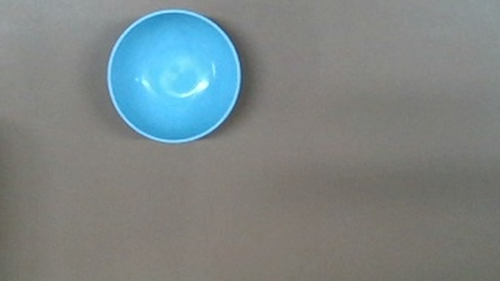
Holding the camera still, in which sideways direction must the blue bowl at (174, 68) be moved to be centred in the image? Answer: right
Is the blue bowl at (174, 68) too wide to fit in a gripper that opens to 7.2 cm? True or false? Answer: true
